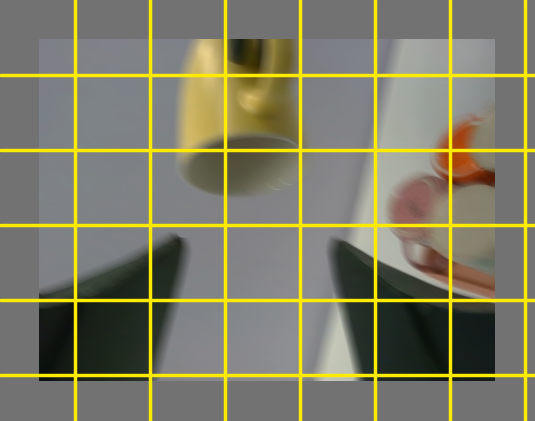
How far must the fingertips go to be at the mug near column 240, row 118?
My estimate: 66 millimeters.
